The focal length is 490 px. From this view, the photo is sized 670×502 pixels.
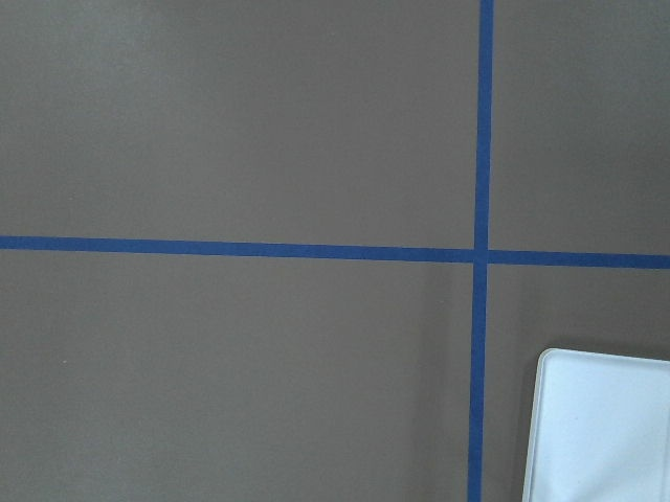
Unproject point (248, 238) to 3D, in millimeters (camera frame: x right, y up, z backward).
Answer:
(-65, 11, -363)

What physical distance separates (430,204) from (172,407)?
9.61 inches

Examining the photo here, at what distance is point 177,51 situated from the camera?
0.37 m

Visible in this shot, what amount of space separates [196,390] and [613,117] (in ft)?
1.20

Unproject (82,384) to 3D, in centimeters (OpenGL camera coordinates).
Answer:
(-19.1, -9.8, -36.6)

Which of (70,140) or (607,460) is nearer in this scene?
(607,460)

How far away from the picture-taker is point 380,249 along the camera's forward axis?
1.178 feet

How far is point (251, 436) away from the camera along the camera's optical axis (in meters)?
0.36

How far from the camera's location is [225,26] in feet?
1.20

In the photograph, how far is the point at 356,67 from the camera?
362 mm

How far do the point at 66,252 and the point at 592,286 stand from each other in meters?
0.39

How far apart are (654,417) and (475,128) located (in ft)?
0.80

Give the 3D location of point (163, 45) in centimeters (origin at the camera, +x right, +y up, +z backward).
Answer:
(-13.0, 15.8, -36.7)

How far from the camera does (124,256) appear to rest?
1.202 feet

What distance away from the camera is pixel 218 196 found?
1.194 ft

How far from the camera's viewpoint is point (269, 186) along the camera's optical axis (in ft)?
1.19

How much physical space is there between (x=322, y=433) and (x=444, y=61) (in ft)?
0.95

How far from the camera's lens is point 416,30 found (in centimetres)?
36.0

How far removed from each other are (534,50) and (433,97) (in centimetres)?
8.1
